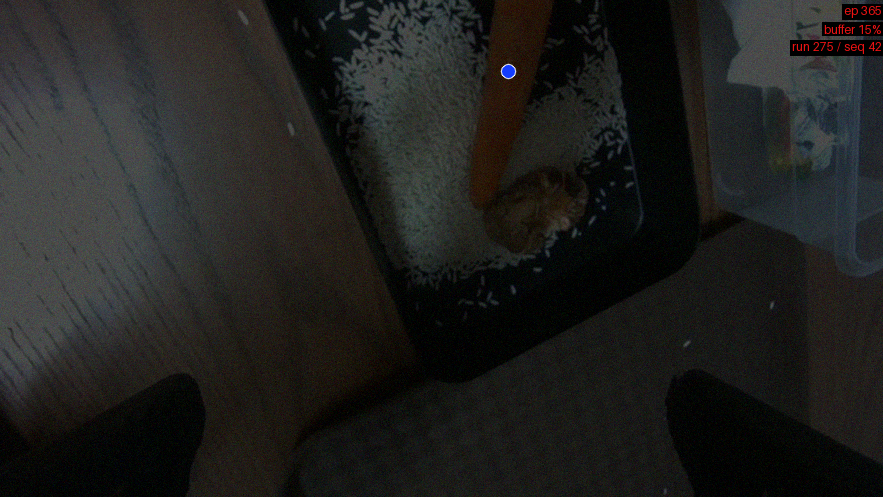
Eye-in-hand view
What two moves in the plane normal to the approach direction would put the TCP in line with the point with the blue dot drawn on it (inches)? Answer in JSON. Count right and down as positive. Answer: {"right_in": 1.4, "down_in": -1.3}
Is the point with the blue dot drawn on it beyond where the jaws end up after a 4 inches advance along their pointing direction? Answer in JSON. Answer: {"value": true}
